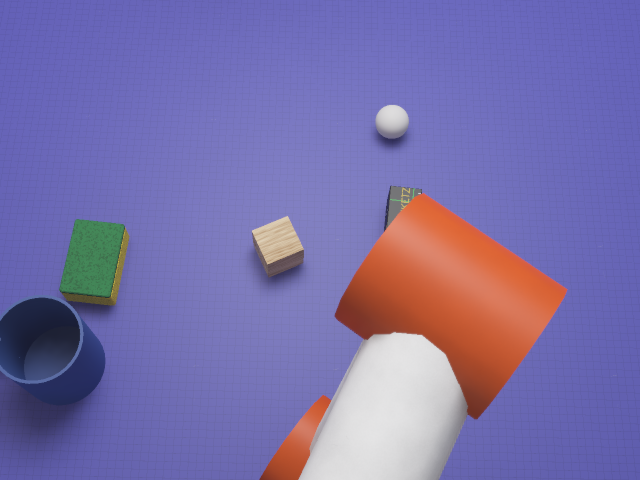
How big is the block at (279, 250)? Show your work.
True size: about 5.5 cm
Edge pixels: (269, 224), (287, 268)
Size in the image = sqrt((287 - 269)^2 + (268 - 224)^2) = 48 px
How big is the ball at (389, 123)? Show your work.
True size: about 3.8 cm
Edge pixels: (380, 133), (403, 110)
Size in the image = sqrt((403 - 380)^2 + (133 - 110)^2) = 33 px
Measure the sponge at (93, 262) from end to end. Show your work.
True size: about 9.0 cm
Edge pixels: (86, 302), (102, 222)
Size in the image = sqrt((102 - 86)^2 + (302 - 222)^2) = 82 px
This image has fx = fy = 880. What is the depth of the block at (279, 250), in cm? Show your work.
Depth = focal length * true size / size in the image = 880 * 5.5 / 48 = 100.8 cm
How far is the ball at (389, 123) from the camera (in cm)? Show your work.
Depth = focal length * true size / size in the image = 880 * 3.8 / 33 = 101.3 cm
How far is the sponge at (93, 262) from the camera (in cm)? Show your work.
Depth = focal length * true size / size in the image = 880 * 9.0 / 82 = 96.6 cm
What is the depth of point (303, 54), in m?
1.100
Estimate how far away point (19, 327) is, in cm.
90.3
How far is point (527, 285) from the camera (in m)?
0.515
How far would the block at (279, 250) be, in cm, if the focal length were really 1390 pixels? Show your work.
Depth = focal length * true size / size in the image = 1390 * 5.5 / 48 = 159.3 cm
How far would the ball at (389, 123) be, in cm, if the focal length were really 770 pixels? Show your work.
Depth = focal length * true size / size in the image = 770 * 3.8 / 33 = 88.7 cm
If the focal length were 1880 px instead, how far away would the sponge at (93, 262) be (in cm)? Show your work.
Depth = focal length * true size / size in the image = 1880 * 9.0 / 82 = 206.3 cm
